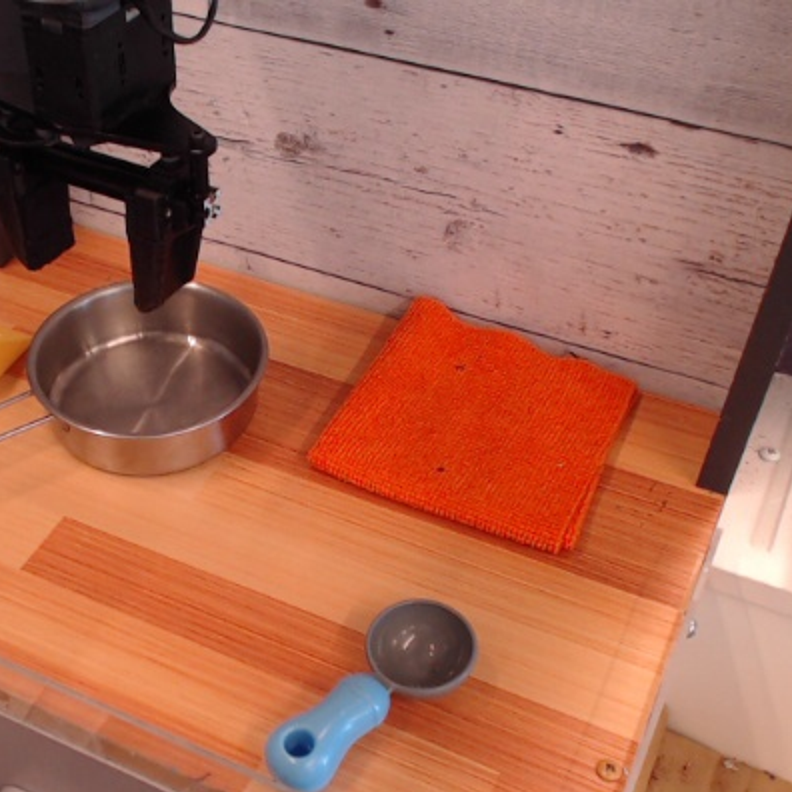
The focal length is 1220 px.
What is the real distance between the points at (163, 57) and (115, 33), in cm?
3.0
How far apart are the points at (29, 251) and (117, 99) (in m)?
0.08
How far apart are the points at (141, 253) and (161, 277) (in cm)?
1.1
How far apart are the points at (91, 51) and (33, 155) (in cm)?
6.1
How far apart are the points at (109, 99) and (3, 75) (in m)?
0.06
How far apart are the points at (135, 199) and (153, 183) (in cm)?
0.8
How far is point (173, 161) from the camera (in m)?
0.41
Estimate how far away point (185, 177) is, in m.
0.40
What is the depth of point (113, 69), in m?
0.39
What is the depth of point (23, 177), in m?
0.43
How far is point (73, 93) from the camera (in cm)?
39.3
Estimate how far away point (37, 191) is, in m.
0.45
